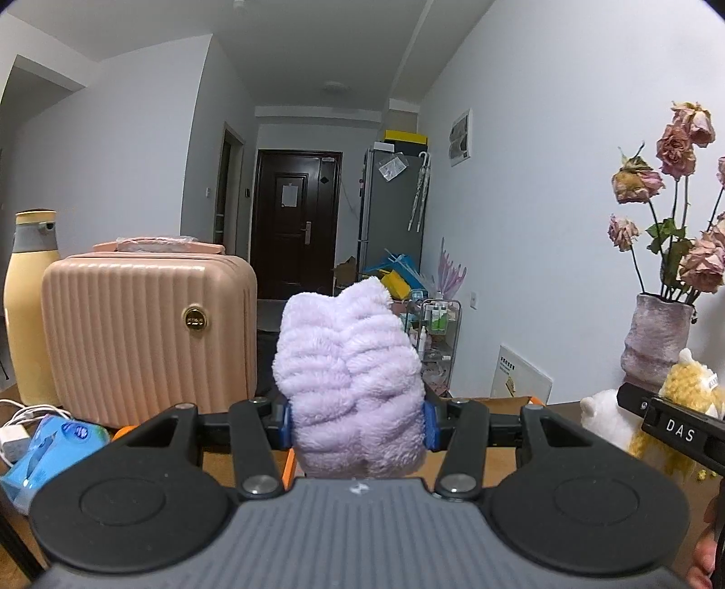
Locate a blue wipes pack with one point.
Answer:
(49, 449)

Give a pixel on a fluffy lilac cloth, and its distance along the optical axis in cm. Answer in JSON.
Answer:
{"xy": [350, 376], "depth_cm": 12.2}

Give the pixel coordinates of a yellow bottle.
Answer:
(27, 313)

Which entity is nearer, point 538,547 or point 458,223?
point 538,547

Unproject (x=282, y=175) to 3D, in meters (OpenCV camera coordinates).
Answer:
(-1.083, -1.764, 4.387)

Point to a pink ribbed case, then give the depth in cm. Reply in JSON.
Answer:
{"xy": [144, 335], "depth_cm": 33.0}

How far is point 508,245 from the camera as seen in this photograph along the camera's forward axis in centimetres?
147.4

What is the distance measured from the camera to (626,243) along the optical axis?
45.8 centimetres

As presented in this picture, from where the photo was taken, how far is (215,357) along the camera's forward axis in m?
0.35

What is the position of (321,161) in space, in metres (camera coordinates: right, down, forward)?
(-0.537, -1.965, 4.400)

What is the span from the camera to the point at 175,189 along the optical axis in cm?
223.5

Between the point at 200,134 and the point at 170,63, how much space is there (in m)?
0.77

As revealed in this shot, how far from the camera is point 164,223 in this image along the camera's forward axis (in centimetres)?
227.8

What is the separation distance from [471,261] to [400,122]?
2.26 meters

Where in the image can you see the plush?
[684,388]

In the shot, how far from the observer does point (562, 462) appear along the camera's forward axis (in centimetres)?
6.0

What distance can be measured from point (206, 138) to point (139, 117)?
2.203 feet

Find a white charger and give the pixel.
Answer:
[18,435]

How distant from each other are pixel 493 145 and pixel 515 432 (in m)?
1.87

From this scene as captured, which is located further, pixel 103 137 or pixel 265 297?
pixel 265 297

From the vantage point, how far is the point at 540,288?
119.7 cm

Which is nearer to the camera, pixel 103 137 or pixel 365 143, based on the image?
pixel 103 137

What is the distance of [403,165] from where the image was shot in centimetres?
281.9
